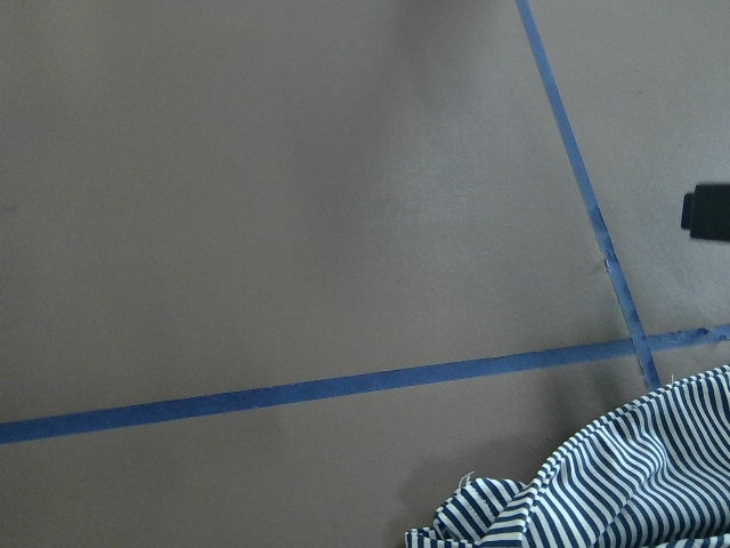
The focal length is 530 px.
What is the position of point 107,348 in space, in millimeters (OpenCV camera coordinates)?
(-134, 37, 276)

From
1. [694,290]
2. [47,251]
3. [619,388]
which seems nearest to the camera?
[47,251]

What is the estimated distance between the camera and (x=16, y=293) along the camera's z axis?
0.278 meters

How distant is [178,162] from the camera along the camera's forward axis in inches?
12.58

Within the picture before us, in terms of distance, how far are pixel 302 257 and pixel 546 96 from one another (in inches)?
8.64

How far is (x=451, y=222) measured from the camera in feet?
1.099

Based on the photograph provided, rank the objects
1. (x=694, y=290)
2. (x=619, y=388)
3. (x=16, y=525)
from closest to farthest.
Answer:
1. (x=16, y=525)
2. (x=619, y=388)
3. (x=694, y=290)

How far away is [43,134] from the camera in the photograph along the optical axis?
1.024 ft

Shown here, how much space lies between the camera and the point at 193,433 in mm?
267

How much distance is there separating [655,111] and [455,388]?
270 millimetres

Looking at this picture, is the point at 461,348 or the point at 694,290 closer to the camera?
the point at 461,348

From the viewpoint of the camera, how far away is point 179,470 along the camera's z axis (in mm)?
260

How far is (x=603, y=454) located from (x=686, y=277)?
0.469ft

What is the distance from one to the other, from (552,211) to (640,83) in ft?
0.482

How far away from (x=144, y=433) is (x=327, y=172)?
0.594 ft

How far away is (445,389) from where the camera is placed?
0.970 ft

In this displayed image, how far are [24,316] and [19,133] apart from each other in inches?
4.48

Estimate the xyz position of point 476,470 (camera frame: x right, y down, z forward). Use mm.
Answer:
(59, 103, 282)

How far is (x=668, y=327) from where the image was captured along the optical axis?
0.333 meters

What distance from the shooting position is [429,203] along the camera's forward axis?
337 millimetres

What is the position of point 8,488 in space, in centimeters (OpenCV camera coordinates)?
(-16.6, 9.8, 24.6)

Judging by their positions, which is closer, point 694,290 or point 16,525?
point 16,525

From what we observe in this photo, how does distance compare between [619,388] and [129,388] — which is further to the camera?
[619,388]
